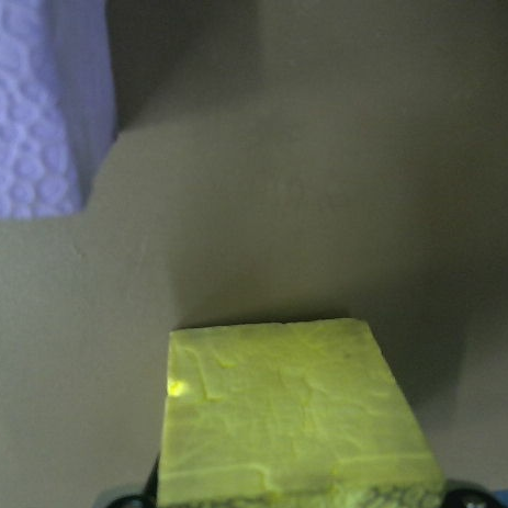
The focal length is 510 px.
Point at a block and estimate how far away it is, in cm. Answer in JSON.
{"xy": [290, 428], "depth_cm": 11.8}
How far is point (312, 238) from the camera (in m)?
0.149
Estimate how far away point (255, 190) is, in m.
0.141
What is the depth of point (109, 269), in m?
0.147
